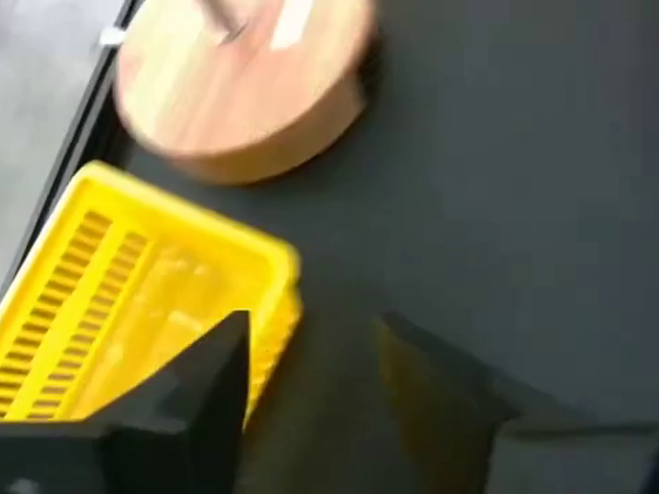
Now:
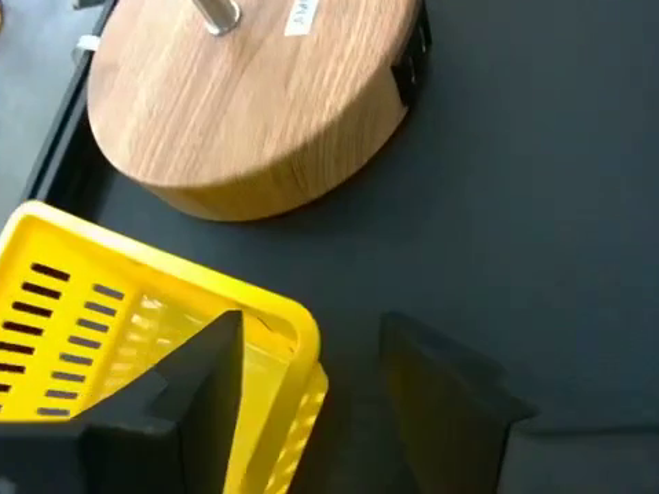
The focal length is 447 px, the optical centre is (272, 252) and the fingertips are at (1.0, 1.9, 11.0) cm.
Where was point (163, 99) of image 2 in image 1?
[181, 88]
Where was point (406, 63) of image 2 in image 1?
[369, 67]
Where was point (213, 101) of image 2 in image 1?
[220, 91]
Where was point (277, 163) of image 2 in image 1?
[269, 139]
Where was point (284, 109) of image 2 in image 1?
[275, 99]
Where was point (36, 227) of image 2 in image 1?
[90, 187]
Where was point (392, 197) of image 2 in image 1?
[355, 166]
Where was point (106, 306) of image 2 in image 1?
[134, 248]
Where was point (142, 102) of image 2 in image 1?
[164, 90]
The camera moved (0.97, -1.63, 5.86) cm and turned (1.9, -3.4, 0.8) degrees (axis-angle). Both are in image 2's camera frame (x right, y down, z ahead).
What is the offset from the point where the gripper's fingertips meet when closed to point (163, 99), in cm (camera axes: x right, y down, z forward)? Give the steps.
Match in image 1: (181, 88)
Lens distortion: small
With the camera's turn undone = (181, 88) rotated by (-1.9, 3.4, -0.8) degrees = (207, 107)
Shift in x = 207 - 163 = 44 px
Pixels from centre = 207 - 272 = -65 px
Depth = (focal length · move right - pixels from centre · move ahead) / shift = (447 · 0.97 - (-65) · 5.86) / 44 = (433.59 - (-380.9)) / 44 = 814.49 / 44 = 18.5 cm
Right of the camera = (x - centre x) · depth / focal length = (163 - 272) · 18.5 / 447 = -4.5 cm
Down from the camera = (y - centre y) · depth / focal length = (99 - 252) · 18.5 / 447 = -6.3 cm
Offset = (right, down, depth) - fingertips = (-4.5, -6.3, 18.5) - (1.0, 1.9, 11.0) = (-5.5, -8.2, 7.5) cm
Between the fingers? no
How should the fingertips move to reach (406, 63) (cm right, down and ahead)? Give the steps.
Match in image 1: (369, 67)
Lens distortion: small
With the camera's turn undone = (369, 67) rotated by (-1.9, 3.4, -0.8) degrees = (393, 80)
Shift in y = 80 - 63 = 17 px
Pixels from centre = 80 - 252 = -172 px
Depth = (focal length · move down - pixels from centre · move ahead) / shift = (447 · (-1.63) - (-172) · 5.86) / 17 = (-728.61 - (-1007.92)) / 17 = 279.31 / 17 = 16.4 cm
Right of the camera = (x - centre x) · depth / focal length = (406 - 272) · 16.4 / 447 = 4.9 cm
Down from the camera = (y - centre y) · depth / focal length = (63 - 252) · 16.4 / 447 = -6.9 cm
Offset = (right, down, depth) - fingertips = (4.9, -6.9, 16.4) - (1.0, 1.9, 11.0) = (3.9, -8.8, 5.4) cm
Between the fingers? no
